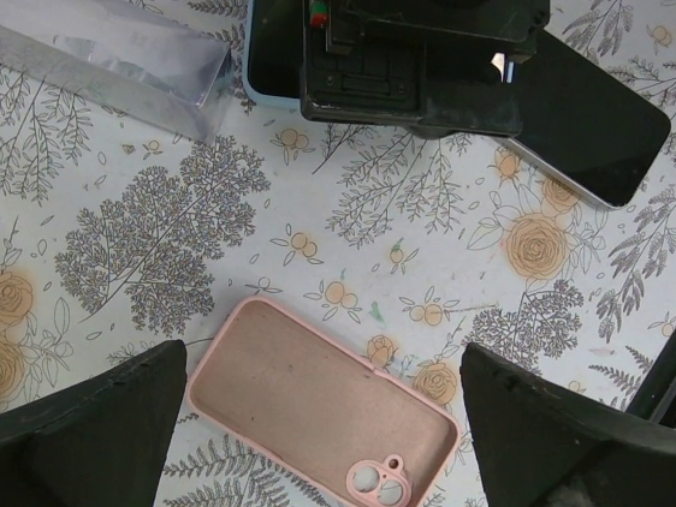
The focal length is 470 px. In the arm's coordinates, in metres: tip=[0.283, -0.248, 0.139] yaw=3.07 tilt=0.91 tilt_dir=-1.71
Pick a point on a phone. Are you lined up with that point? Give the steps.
Phone: at (593, 132)
Where the gripper would land, going straight down: (302, 335)
Offset right in the image: about 0.175 m
Offset up in the image: about 0.126 m
Image right, in the arm's axes = (cos(yaw), sin(yaw)) = (cos(3.07), sin(3.07)) = (-0.997, 0.072)
Image up, in the arm's axes = (-sin(yaw), cos(yaw)) = (-0.072, -0.997)
Move = offset right * image right + offset up * image up = 0.175 * (-0.997, 0.072) + 0.126 * (-0.072, -0.997) = (-0.184, -0.113) m
New position = tip + move = (0.283, -0.248) + (-0.184, -0.113) = (0.099, -0.361) m
Length of the move = sqrt((-0.184)^2 + (-0.113)^2) = 0.216 m
Lined up (within 0.02 m)? 0.216 >= 0.02, so no
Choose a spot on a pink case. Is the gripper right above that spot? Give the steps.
Pink case: at (309, 403)
Where the gripper would land, going straight down: (302, 335)
Offset right in the image: about 0.005 m
Offset up in the image: about -0.039 m
Image right, in the arm's axes = (cos(yaw), sin(yaw)) = (cos(3.07), sin(3.07)) = (-0.997, 0.072)
Image up, in the arm's axes = (-sin(yaw), cos(yaw)) = (-0.072, -0.997)
Move = offset right * image right + offset up * image up = 0.005 * (-0.997, 0.072) + (-0.039) * (-0.072, -0.997) = (-0.002, 0.039) m
New position = tip + move = (0.283, -0.248) + (-0.002, 0.039) = (0.281, -0.209) m
Length of the move = sqrt((-0.002)^2 + 0.039^2) = 0.039 m
Lined up (within 0.02 m)? 0.039 >= 0.02, so no
